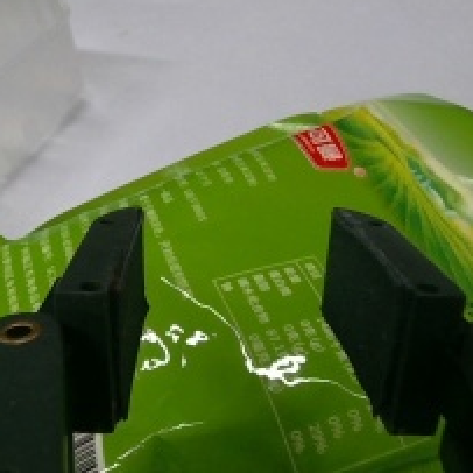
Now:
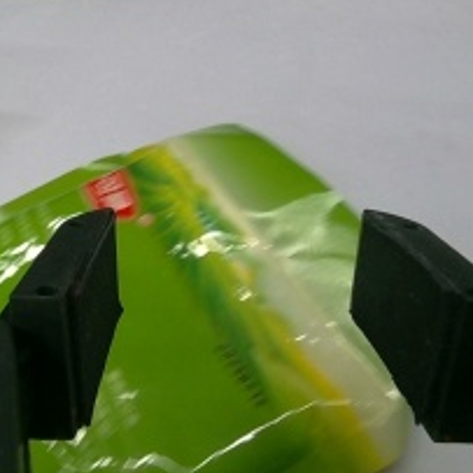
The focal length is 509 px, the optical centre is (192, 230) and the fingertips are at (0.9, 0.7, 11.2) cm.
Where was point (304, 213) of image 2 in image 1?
out of view
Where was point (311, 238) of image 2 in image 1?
out of view
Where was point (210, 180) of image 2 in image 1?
[419, 142]
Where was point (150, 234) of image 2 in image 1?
[366, 185]
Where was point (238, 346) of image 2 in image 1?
out of view
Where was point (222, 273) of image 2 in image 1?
[447, 228]
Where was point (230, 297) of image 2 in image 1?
[460, 251]
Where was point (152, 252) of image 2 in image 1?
[372, 202]
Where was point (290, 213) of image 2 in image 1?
out of view
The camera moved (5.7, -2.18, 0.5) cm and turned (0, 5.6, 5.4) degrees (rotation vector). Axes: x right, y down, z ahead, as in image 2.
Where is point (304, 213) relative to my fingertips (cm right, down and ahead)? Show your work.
In image 1: out of view, so can't triangulate
Depth by eye ~ 18.3 cm
Right of the camera = (x - centre x) * depth / focal length = (304 - 192) * 18.3 / 509 = 4.0 cm
Down from the camera = (y - centre y) * depth / focal length = (213 - 230) * 18.3 / 509 = -0.6 cm
Offset = (right, down, depth) - fingertips = (4.0, -0.6, 18.3) - (0.9, 0.7, 11.2) = (3.1, -1.3, 7.1) cm
Between the fingers? no
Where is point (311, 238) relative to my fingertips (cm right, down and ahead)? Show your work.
In image 1: out of view, so can't triangulate
Depth by eye ~ 17.6 cm
Right of the camera = (x - centre x) * depth / focal length = (311 - 192) * 17.6 / 509 = 4.1 cm
Down from the camera = (y - centre y) * depth / focal length = (238 - 230) * 17.6 / 509 = 0.3 cm
Offset = (right, down, depth) - fingertips = (4.1, 0.3, 17.6) - (0.9, 0.7, 11.2) = (3.2, -0.4, 6.4) cm
Between the fingers? no
